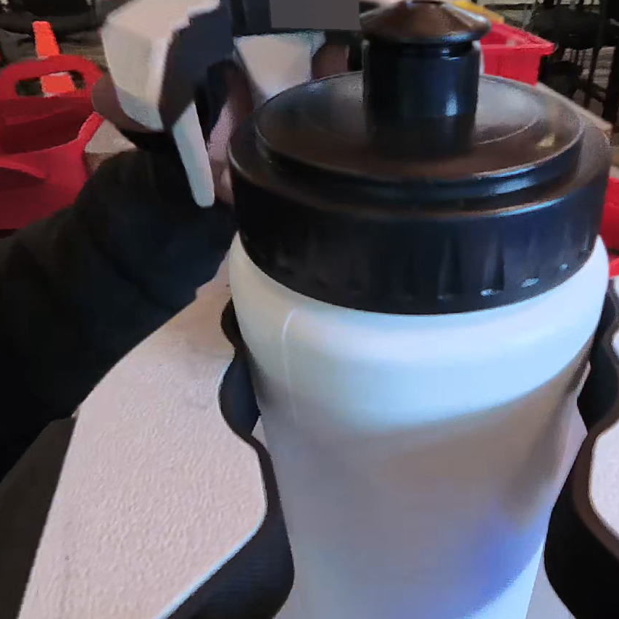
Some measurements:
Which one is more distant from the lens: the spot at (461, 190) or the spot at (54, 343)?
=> the spot at (54, 343)
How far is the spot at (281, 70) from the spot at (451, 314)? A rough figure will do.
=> 0.17 m
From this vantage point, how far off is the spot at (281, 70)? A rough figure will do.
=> 0.23 m
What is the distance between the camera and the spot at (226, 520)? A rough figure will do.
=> 0.08 m
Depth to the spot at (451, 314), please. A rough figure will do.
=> 0.08 m
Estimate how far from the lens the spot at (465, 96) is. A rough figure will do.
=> 0.09 m
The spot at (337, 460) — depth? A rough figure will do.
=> 0.10 m
